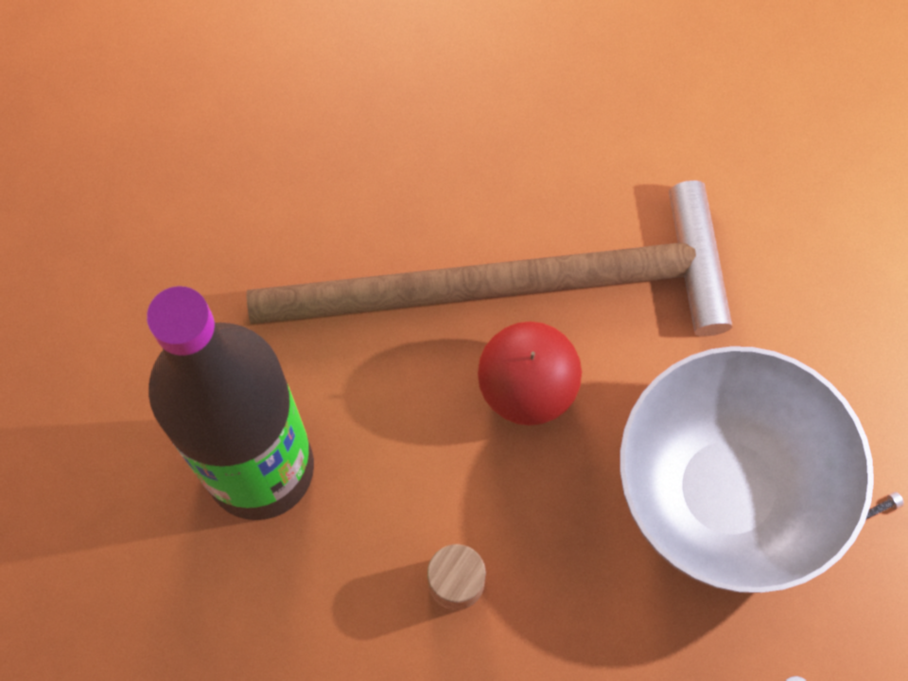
Of the bottle seen at (227, 408) and the bowl seen at (745, 469), the camera is closer to the bottle.
The actual distance between the cylinder seen at (456, 577) and the bowl seen at (745, 469) is close to 8.5 inches.
Comparing how far the spot at pixel (288, 17) and the cylinder seen at (456, 577) are from the camera, the farther is the spot at pixel (288, 17).
